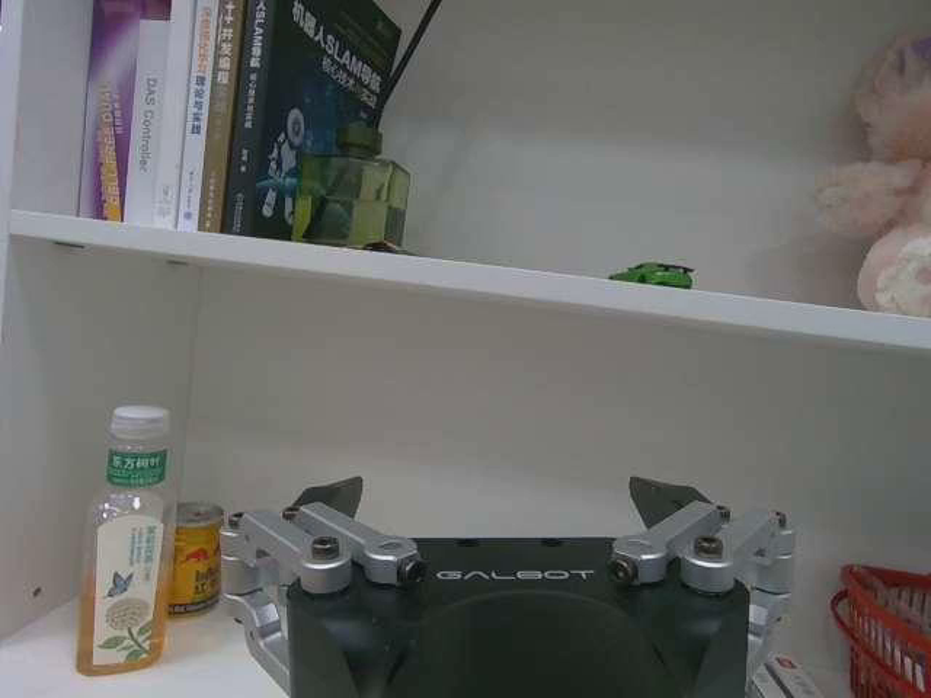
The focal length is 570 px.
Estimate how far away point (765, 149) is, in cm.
56.3
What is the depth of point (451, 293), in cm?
42.6
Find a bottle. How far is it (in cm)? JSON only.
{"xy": [131, 516], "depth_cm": 43.3}
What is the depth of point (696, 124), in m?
0.572
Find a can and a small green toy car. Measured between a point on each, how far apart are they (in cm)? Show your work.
Can: at (195, 580), depth ≈ 52.7 cm
Small green toy car: at (650, 272), depth ≈ 42.3 cm
Gap in the image plane ≈ 47.5 cm
Depth gap = 52.7 - 42.3 = 10.4 cm
Distance = √(gap in the image plane² + depth gap²) = √(47.5² + 10.4²) = 48.6 cm
